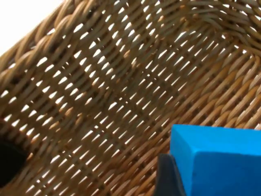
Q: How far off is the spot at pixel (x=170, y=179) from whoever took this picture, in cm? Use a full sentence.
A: The camera is separated from the spot at pixel (x=170, y=179) by 9 centimetres.
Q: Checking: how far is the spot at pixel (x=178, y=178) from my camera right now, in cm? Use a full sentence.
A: The spot at pixel (x=178, y=178) is at a depth of 9 centimetres.
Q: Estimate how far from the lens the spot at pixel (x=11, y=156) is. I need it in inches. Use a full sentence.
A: Seen from the camera, the spot at pixel (x=11, y=156) lies at a depth of 6 inches.
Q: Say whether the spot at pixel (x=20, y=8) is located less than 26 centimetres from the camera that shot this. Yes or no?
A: no
